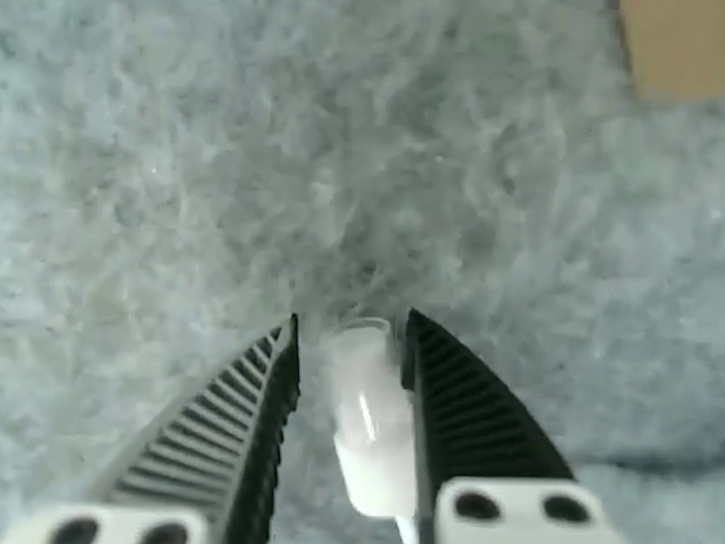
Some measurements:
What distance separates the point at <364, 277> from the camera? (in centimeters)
12.9 cm
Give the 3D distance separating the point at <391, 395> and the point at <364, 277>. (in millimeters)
29 mm
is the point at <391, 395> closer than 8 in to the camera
yes
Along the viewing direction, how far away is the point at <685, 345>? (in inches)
5.3 in
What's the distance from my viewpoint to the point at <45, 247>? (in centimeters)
12.6 cm
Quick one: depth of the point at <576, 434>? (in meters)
0.140 m
